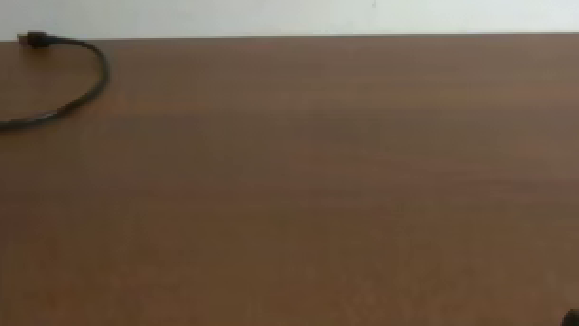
[request] Please report the distance between the lens and the spot at pixel (352,19).
[reply] 605 millimetres
[request] The spot at pixel (16,251) — depth?
[reply] 352 millimetres
[request] Q: distance between the spot at pixel (16,251) and the spot at pixel (4,38)?
[reply] 321 millimetres
[request] Depth to the spot at pixel (4,38), please.
[reply] 592 millimetres
[request] Estimate the camera's range to the spot at pixel (502,198).
[reply] 401 millimetres
[request] Is it the case that the spot at pixel (221,290) is closer to the camera than the spot at pixel (517,171)? (Y/N)
[reply] Y
